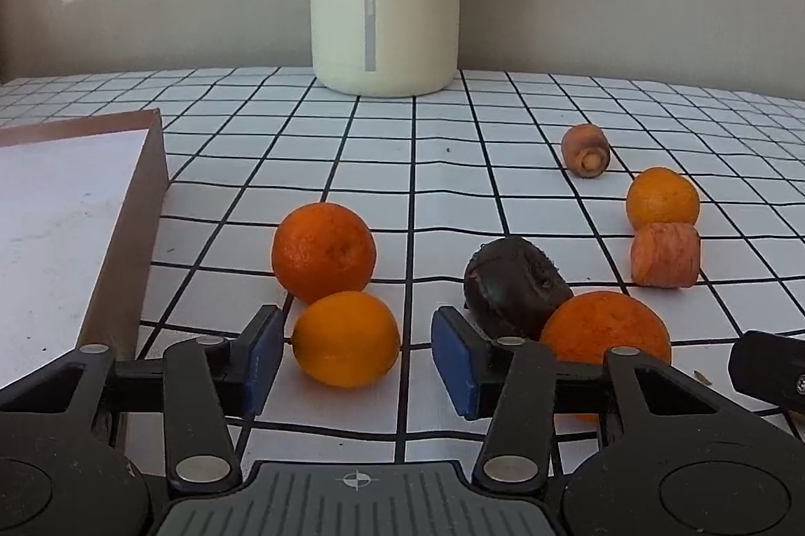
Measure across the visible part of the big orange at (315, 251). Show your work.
Physical size: about 3.9 cm
Edges: (271, 263), (372, 237)
Size in the image = sqrt((372 - 271)^2 + (263 - 237)^2) = 104 px
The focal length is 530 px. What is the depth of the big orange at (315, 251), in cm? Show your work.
Depth = focal length * physical size / size in the image = 530 * 3.9 / 104 = 19.9 cm
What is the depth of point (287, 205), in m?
0.276
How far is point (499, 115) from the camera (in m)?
0.401
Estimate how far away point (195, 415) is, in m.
0.073
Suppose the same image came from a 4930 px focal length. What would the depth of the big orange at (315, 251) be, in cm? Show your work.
Depth = focal length * physical size / size in the image = 4930 * 3.9 / 104 = 184.9 cm
